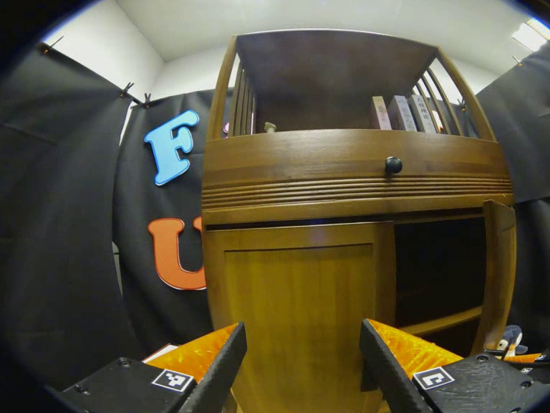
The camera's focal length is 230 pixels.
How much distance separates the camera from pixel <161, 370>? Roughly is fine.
6 cm
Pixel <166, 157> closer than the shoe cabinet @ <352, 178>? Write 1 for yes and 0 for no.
0
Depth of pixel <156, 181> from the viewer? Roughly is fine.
77 cm
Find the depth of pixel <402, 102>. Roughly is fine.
53 cm
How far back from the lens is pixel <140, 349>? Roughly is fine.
60 cm
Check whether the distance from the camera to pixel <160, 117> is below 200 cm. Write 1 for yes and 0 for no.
1
